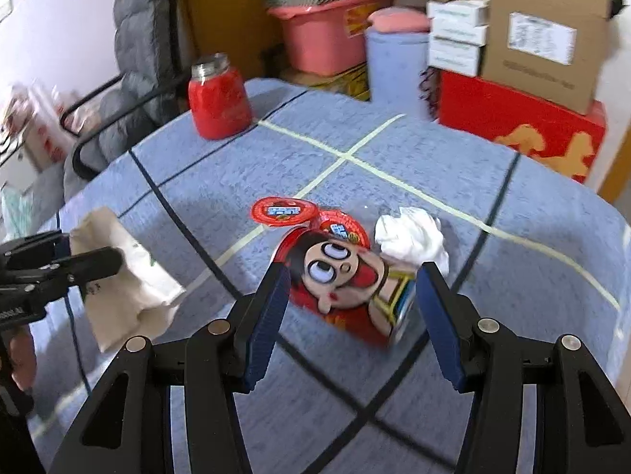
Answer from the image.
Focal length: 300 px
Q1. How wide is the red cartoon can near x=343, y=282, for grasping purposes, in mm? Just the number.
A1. 48

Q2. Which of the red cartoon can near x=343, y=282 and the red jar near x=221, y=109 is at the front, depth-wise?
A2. red cartoon can

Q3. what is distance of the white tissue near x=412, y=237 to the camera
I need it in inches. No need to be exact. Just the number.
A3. 7

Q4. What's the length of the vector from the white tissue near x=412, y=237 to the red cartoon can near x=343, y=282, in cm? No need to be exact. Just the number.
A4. 5

